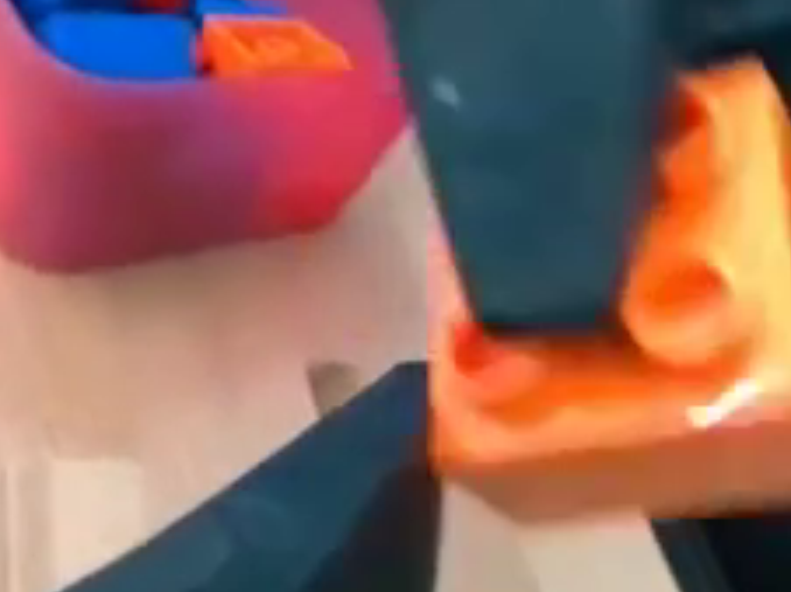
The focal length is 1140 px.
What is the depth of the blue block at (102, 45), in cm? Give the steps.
Actual span ≈ 3.4 cm
Opposite edges: (43, 45), (194, 45)
Span in the image = 194 - 43 = 151 px
Distance = focal length × actual span / span in the image = 1140 × 3.4 / 151 = 25.7 cm
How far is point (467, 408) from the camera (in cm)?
9.3
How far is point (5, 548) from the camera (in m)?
0.226
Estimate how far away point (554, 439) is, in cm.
8.9
